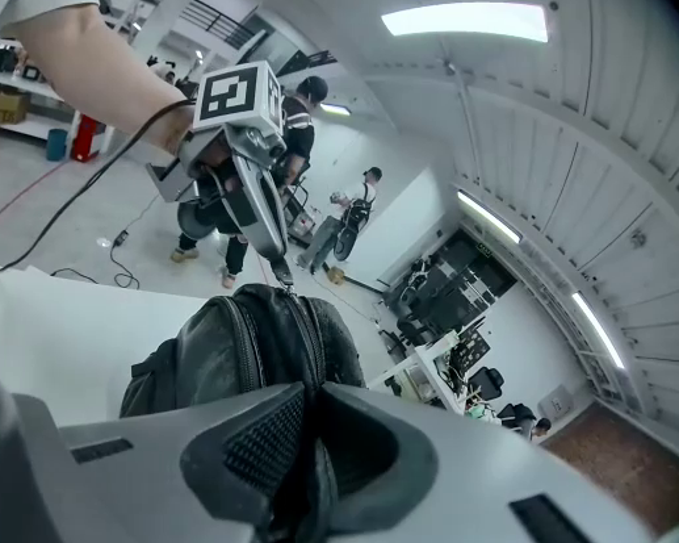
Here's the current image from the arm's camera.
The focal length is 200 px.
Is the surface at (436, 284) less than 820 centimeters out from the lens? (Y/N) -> Y
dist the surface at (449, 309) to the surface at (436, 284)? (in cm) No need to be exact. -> 66 centimeters
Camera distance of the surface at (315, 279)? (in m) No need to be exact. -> 2.87 meters
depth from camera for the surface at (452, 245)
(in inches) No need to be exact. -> 179 inches
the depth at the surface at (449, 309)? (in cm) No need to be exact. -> 427 centimeters
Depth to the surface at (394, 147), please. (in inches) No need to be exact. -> 123 inches
